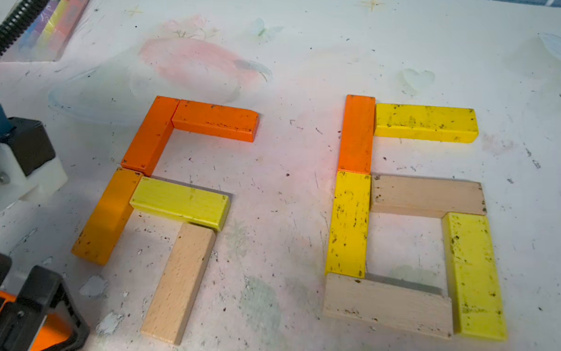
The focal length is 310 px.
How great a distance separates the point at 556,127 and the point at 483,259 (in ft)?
0.560

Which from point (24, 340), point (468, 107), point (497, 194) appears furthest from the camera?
point (468, 107)

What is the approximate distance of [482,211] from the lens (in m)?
0.278

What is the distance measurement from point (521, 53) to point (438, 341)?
322mm

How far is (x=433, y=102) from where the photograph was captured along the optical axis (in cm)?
35.8

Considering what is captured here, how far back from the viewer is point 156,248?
0.276m

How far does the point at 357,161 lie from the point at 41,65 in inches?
16.88

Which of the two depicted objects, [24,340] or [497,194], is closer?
[24,340]

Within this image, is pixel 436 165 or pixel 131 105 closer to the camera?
pixel 436 165

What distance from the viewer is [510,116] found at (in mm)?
348

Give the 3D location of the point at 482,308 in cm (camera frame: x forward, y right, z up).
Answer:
(23.8, 14.3, -9.0)

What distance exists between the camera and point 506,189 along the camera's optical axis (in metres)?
0.304

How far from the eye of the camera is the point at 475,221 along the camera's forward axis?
273 mm

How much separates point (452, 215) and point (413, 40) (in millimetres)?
226

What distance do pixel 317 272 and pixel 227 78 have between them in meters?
0.240

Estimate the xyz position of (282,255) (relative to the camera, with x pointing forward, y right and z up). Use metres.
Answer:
(0.272, 0.001, -0.066)

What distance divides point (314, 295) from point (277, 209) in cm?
7.8

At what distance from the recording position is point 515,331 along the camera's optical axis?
24.3 centimetres

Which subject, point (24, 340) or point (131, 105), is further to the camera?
point (131, 105)

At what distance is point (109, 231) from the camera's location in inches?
10.60

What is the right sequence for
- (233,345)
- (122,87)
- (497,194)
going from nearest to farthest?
(233,345), (497,194), (122,87)

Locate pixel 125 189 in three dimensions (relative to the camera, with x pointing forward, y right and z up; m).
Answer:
(0.291, -0.151, -0.013)

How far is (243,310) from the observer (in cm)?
24.8
